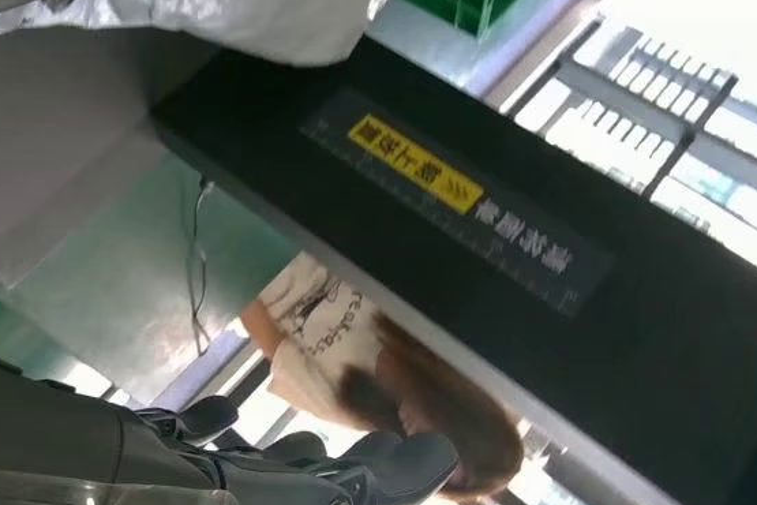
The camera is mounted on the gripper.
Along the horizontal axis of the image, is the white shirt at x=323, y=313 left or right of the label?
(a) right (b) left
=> (b)
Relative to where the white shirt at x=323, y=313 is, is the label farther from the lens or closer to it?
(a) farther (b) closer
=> (b)
